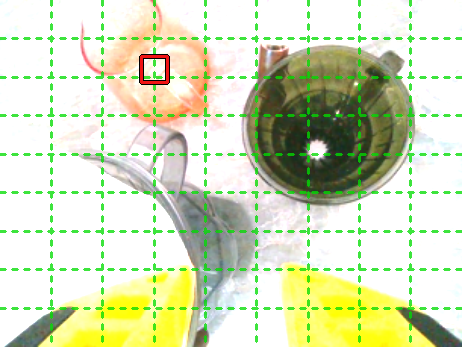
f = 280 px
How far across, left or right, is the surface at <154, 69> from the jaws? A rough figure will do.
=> 64 millimeters left
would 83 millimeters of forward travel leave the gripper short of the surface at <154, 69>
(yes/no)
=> yes
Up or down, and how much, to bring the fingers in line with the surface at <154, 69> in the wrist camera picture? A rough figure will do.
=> 47 millimeters up
